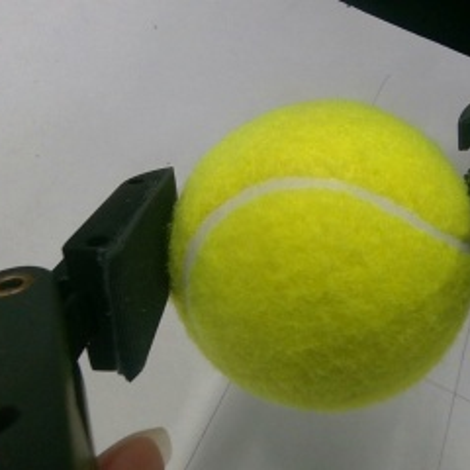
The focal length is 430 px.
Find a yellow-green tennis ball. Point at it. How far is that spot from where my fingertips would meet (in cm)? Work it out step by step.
Where the fingertips would meet: at (310, 216), depth: about 10.8 cm
Yellow-green tennis ball: at (324, 267), depth: about 8.1 cm
Forward = object depth - fingertip depth = 8.1 - 10.8 = -2.7 cm
Right of the fingertips: about 0.1 cm
Down from the fingertips: about 1.1 cm
Straight-line distance = sqrt(forward^2 + right^2 + down^2) = sqrt((-2.7)^2 + 0.1^2 + 1.1^2) = 2.9 cm
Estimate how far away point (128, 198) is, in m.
0.093
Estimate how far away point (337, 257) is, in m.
0.081
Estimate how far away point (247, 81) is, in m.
0.270
